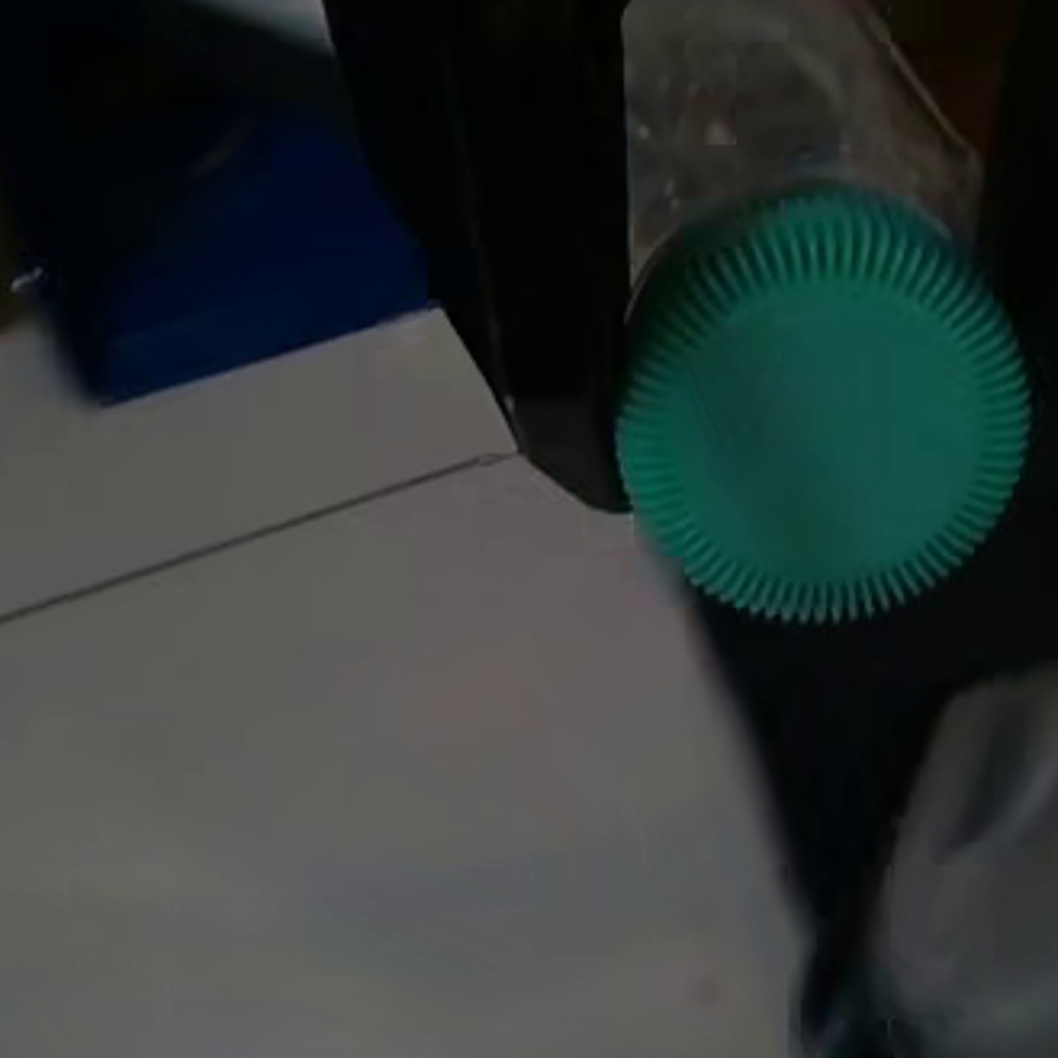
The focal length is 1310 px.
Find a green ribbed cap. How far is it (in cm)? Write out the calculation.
Pixel: (824, 406)
Opposite edges: (622, 405), (1027, 405)
Size in pixels = 1027 - 622 = 405 px
Physical size: about 2.9 cm
Distance from the camera = focal length * physical size / size in pixels = 1310 * 2.9 / 405 = 9.4 cm
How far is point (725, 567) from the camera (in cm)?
10.2
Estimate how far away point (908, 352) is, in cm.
9.1
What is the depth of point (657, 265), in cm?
9.1
